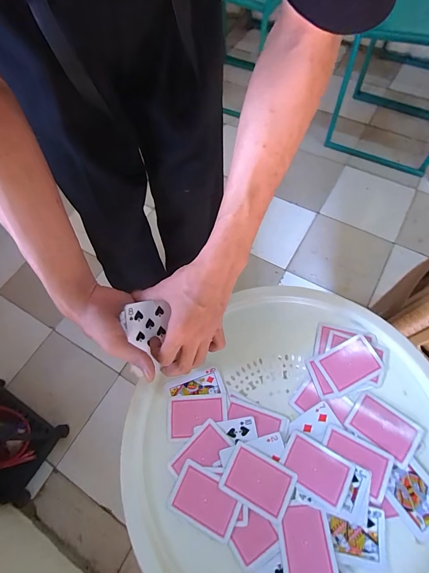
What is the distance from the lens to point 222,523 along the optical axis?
37.5cm

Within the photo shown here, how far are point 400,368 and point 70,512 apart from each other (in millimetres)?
894

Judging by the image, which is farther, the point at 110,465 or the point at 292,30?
the point at 110,465

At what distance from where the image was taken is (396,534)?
363mm

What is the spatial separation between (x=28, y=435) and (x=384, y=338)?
0.909m

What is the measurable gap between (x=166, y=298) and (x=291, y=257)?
0.834 m

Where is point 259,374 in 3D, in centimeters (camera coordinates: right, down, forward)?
(6.9, 13.3, 45.9)

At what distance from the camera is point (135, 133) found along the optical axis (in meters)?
0.483

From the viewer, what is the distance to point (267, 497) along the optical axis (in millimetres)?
384

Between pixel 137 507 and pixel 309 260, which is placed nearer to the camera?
pixel 137 507

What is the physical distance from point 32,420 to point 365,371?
87.3 centimetres

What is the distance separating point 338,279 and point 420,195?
0.557 metres

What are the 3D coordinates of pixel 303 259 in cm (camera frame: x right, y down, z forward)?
(32.8, -9.8, 111.4)

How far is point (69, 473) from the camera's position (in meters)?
0.821

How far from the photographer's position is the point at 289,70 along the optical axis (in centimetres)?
28.7

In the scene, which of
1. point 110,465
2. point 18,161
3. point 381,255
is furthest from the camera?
point 381,255

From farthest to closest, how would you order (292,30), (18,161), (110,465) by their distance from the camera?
(110,465) > (18,161) > (292,30)

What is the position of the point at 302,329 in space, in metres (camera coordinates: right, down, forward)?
(0.140, 0.069, 0.485)

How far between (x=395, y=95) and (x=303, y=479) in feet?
6.093

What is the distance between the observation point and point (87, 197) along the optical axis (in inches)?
20.07

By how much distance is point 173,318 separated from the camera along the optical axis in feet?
1.158

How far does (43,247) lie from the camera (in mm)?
340

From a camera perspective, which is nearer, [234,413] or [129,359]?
[129,359]
